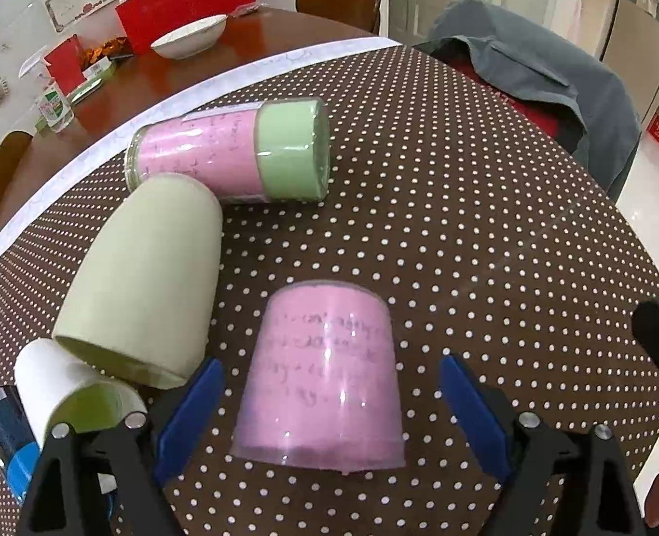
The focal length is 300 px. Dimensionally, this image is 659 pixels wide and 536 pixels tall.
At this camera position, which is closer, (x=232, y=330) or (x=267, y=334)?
(x=267, y=334)

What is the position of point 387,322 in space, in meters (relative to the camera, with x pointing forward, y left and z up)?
(0.119, -0.024, -0.022)

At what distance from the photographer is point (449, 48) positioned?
0.425m

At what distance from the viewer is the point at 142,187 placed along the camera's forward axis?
0.136 m

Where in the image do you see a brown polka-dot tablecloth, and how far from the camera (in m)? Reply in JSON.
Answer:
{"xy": [449, 225], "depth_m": 0.187}

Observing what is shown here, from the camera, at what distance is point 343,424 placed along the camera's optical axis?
0.085 meters

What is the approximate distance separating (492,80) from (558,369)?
551mm

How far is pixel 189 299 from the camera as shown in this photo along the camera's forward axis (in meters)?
0.120

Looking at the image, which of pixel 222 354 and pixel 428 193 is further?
pixel 428 193

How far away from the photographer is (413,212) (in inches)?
7.64

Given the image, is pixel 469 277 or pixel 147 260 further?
pixel 469 277

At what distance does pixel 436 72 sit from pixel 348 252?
0.979 feet

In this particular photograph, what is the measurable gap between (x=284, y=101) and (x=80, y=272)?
149 millimetres

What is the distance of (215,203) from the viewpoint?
6.20 inches

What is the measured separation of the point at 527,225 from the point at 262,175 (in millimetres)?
188

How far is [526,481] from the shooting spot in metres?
0.044

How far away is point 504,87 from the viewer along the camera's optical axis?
416 mm

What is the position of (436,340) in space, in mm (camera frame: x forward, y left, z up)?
(153, -59, -40)
